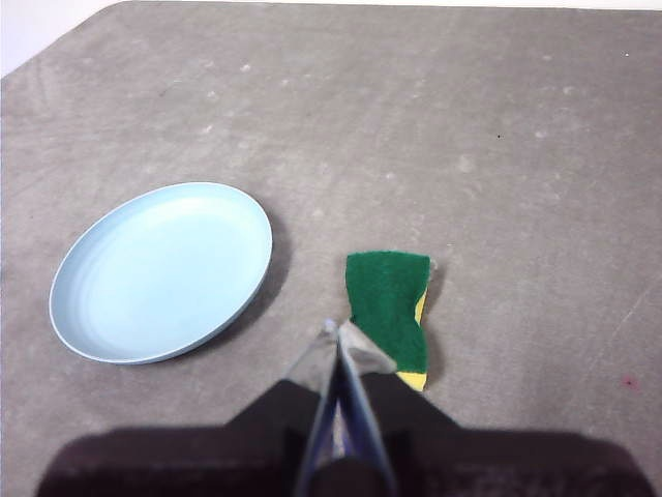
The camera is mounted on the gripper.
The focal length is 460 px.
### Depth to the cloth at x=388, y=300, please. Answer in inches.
I'd say 13.5 inches.

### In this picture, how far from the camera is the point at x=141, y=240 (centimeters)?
Looks like 46.5 centimeters.

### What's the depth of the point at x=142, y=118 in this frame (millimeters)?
631 millimeters.

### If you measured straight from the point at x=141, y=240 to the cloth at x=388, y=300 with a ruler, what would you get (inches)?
10.5 inches

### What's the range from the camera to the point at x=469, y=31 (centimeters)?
That's 64.0 centimeters.

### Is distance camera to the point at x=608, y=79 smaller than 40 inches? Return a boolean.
True

